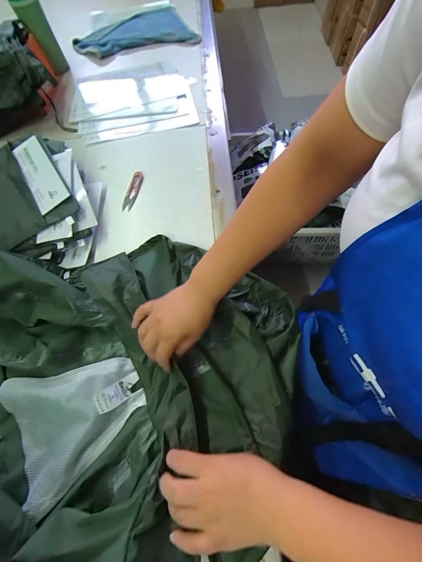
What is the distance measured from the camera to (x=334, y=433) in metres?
0.43

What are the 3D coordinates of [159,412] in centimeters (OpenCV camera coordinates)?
(-7.2, 18.6, 37.4)

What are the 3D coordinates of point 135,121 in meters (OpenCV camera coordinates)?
(-0.189, -0.401, 0.668)

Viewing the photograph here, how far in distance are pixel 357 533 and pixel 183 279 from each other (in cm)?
38.1

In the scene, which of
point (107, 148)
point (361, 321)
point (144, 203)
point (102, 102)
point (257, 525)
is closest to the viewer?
point (361, 321)

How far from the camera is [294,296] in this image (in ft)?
4.44

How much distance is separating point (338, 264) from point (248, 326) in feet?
0.62

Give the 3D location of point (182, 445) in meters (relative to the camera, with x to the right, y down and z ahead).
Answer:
(-0.036, 0.210, 0.338)

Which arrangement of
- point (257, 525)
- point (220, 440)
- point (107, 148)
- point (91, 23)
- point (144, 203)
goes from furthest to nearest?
point (91, 23), point (107, 148), point (144, 203), point (220, 440), point (257, 525)

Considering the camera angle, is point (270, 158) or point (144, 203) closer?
point (144, 203)

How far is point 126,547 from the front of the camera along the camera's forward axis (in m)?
0.27

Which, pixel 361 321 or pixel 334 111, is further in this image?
pixel 334 111

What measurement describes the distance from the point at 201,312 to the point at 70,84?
863 millimetres

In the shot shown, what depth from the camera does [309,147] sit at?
283 millimetres

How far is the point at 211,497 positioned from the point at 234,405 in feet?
0.38

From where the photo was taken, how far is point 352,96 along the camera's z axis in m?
0.23

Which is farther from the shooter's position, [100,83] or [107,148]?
[100,83]

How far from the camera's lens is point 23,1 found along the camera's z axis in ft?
2.08

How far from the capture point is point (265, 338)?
405 mm

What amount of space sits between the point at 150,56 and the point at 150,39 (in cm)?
9.4

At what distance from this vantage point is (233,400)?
1.197ft

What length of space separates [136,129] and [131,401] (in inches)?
24.55

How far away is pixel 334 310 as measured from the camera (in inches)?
12.97
